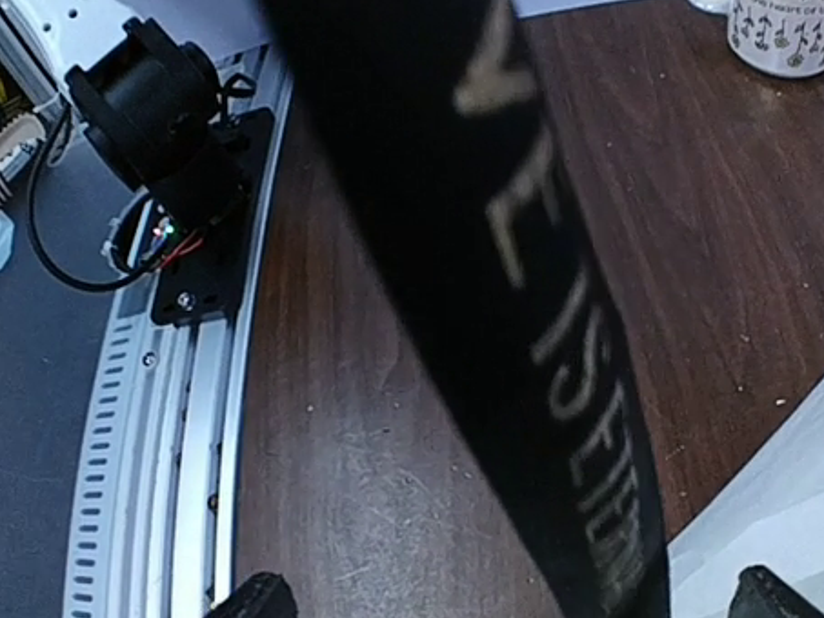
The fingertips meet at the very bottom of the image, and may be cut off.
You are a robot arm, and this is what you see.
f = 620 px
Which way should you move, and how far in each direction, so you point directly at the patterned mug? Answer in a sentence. Move 7.2 inches right and 4.5 inches up.
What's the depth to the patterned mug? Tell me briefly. Depth: 13.5 inches.
